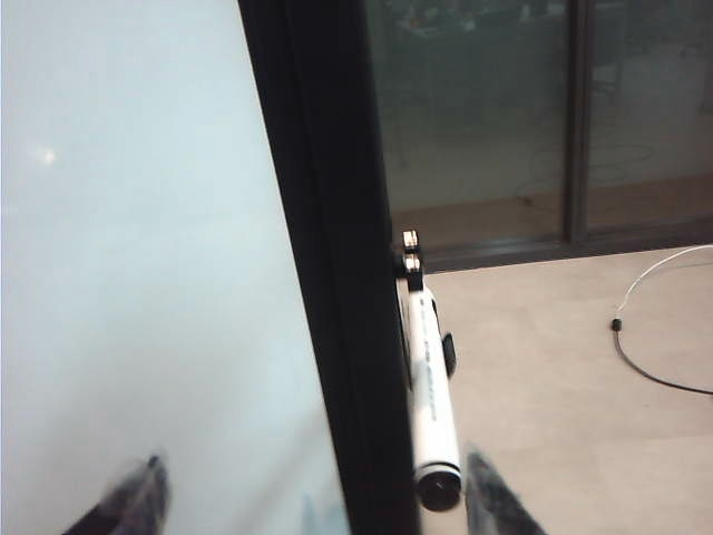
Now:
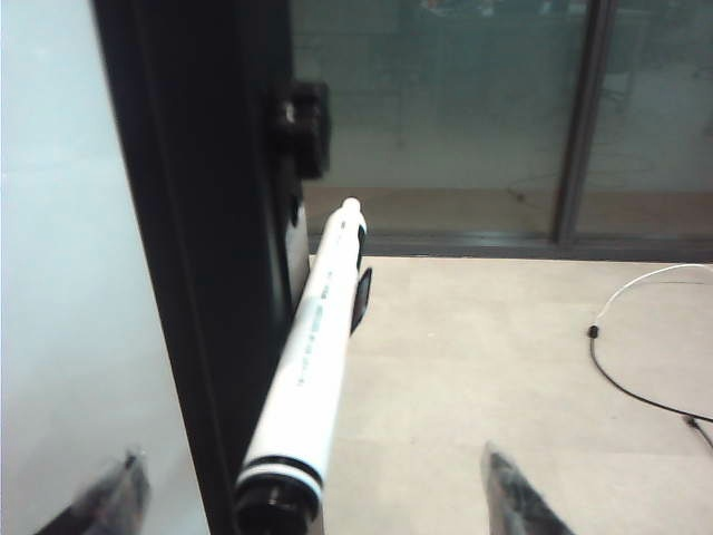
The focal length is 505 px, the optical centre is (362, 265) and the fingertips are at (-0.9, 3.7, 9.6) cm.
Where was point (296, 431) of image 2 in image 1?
[441, 447]
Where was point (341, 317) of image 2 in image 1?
[441, 370]
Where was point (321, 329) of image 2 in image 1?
[434, 382]
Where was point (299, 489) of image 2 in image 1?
[450, 477]
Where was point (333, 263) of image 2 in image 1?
[425, 334]
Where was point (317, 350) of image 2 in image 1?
[436, 396]
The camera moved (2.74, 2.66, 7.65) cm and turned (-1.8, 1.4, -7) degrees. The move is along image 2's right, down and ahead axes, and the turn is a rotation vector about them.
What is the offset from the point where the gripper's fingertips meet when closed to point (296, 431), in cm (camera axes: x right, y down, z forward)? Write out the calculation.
Match in image 1: (441, 447)
Lens distortion: small
Corrected for the turn = (441, 447) rotated by (1.8, -1.4, 7) degrees = (406, 436)
Disparity in x = 406 − 296 = 110 px
Pixels from centre = 406 − 362 = 44 px
Depth = (focal length × move right − pixels from centre × move ahead) ÷ disparity = (505 × 2.74 − 44 × 7.65) ÷ 110 = (1383.7 − 336.6) ÷ 110 = 1047.1 ÷ 110 = 9.5 cm
Right of the camera = (x − centre x) × depth ÷ focal length = (296 − 362) × 9.5 ÷ 505 = -1.2 cm
Down from the camera = (y − centre y) × depth ÷ focal length = (431 − 265) × 9.5 ÷ 505 = 3.1 cm
From the fingertips = (right, down, depth) − fingertips = (-1.2, 3.1, 9.5) − (-0.9, 3.7, 9.6) = (-0.3, -0.6, -0.1) cm
Between the fingers? yes
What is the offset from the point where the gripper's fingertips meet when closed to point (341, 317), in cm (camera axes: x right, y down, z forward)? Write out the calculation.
Match in image 1: (441, 370)
Lens distortion: small
Corrected for the turn = (441, 370) rotated by (1.8, -1.4, 7) degrees = (416, 361)
Disparity in x = 416 − 341 = 75 px
Pixels from centre = 416 − 362 = 54 px
Depth = (focal length × move right − pixels from centre × move ahead) ÷ disparity = (505 × 2.74 − 54 × 7.65) ÷ 75 = (1383.7 − 413.1) ÷ 75 = 970.6 ÷ 75 = 12.9 cm
Right of the camera = (x − centre x) × depth ÷ focal length = (341 − 362) × 12.9 ÷ 505 = -0.5 cm
Down from the camera = (y − centre y) × depth ÷ focal length = (317 − 265) × 12.9 ÷ 505 = 1.3 cm
From the fingertips = (right, down, depth) − fingertips = (-0.5, 1.3, 12.9) − (-0.9, 3.7, 9.6) = (0.4, -2.4, 3.3) cm
Between the fingers? no
